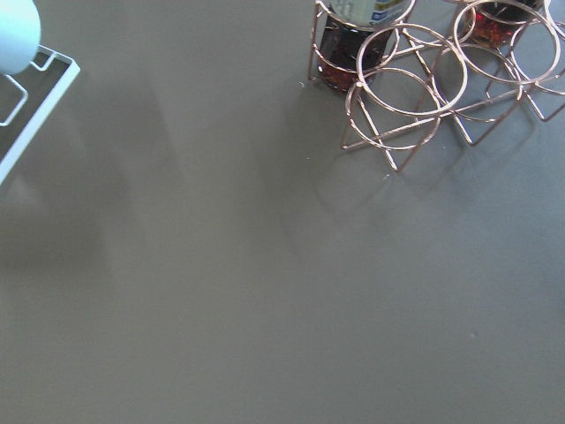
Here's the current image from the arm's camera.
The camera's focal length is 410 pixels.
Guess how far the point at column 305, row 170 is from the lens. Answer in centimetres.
~42.5 centimetres
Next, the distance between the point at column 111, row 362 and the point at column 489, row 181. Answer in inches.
~16.0 inches
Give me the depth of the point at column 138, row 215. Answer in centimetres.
~40.6 centimetres
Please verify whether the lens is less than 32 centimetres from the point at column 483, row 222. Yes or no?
No
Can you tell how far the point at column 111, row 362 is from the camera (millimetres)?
~364 millimetres
